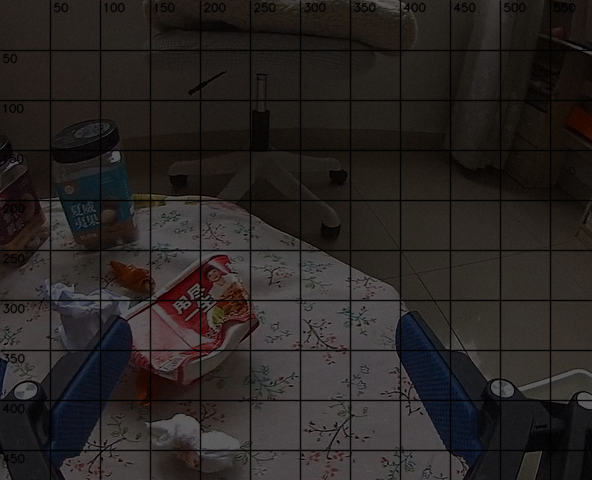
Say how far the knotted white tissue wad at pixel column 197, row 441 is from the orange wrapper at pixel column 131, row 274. 21.5 centimetres.
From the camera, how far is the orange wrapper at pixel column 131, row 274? 36.0 centimetres.
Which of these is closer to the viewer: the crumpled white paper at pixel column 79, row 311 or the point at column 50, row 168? The crumpled white paper at pixel column 79, row 311.
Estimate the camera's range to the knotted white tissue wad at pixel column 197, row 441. 21.9 centimetres.
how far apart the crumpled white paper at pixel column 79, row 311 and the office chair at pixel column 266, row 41 54.7 centimetres.
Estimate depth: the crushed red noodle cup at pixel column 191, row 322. 29.2 centimetres.
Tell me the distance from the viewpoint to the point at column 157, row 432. 21.5 centimetres.
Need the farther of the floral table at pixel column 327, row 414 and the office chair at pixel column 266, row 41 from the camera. The office chair.
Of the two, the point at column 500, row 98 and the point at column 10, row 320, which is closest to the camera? The point at column 10, row 320.
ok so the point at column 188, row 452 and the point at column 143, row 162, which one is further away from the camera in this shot The point at column 143, row 162.
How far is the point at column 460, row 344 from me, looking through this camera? 66.9 centimetres.
